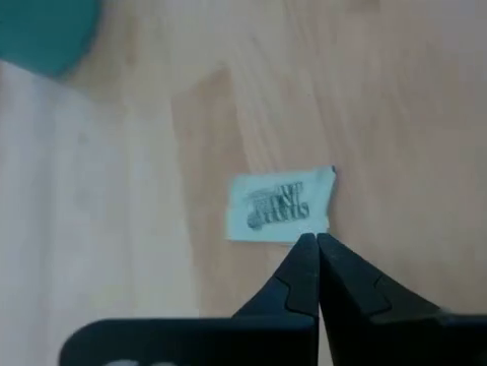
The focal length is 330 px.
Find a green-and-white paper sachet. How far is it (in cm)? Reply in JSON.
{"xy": [278, 203], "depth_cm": 16.0}
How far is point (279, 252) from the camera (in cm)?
15.5
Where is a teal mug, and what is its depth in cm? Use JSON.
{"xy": [32, 32], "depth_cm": 27.1}
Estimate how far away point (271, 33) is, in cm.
18.9
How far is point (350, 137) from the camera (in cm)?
15.0
